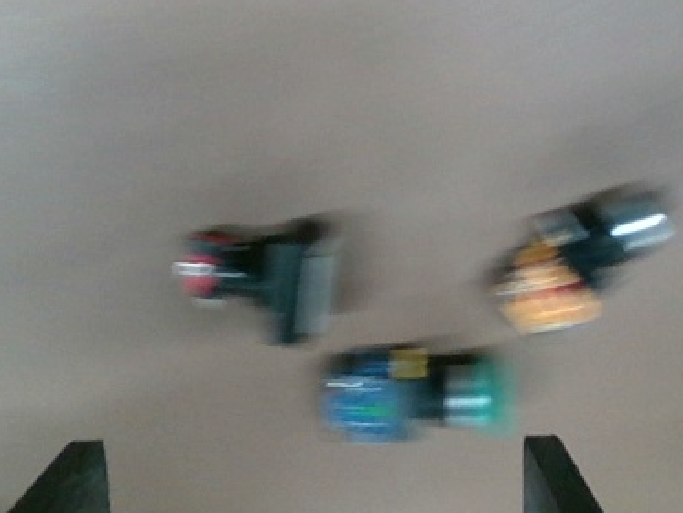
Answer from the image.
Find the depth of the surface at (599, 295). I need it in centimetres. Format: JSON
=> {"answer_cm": 33.0}
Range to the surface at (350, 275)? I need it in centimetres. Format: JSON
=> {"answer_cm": 33.2}
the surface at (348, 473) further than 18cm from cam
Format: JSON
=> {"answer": true}
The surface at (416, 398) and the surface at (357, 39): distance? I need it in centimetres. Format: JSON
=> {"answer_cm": 16.3}
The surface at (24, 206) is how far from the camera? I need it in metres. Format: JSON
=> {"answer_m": 0.327}
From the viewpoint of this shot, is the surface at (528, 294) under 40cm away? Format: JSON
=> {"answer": true}
